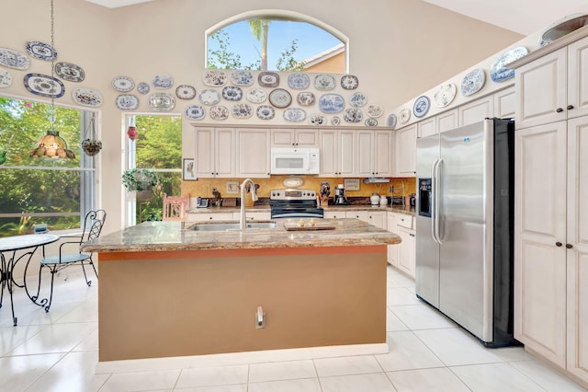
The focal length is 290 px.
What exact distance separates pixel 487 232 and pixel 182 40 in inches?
191

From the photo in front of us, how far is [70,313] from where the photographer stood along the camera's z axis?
110 inches

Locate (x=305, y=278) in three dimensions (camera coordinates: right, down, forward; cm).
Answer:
(8, 57, 204)

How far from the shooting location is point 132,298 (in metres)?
1.90

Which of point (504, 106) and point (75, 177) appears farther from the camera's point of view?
point (75, 177)

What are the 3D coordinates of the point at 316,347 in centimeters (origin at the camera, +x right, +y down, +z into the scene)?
(16, 107, 207)

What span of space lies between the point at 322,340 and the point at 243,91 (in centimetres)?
392

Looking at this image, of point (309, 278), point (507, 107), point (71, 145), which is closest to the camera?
point (309, 278)

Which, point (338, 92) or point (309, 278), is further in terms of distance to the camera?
point (338, 92)

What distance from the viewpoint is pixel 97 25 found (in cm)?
432

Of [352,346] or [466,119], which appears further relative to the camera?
[466,119]

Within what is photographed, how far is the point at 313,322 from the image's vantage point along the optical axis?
2059mm

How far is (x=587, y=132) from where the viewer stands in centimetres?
169

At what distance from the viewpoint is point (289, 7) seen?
4.78 m

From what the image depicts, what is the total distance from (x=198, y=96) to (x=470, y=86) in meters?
3.75

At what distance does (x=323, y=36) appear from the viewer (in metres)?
4.93

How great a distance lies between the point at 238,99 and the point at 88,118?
2.23 metres

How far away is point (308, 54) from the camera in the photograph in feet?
16.1

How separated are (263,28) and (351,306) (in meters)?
4.62

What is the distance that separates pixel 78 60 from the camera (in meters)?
4.17

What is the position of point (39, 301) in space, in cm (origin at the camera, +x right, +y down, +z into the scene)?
(-266, 110, 305)

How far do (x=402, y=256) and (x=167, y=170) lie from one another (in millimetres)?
3760

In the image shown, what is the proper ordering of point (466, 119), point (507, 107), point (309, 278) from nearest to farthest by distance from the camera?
point (309, 278)
point (507, 107)
point (466, 119)
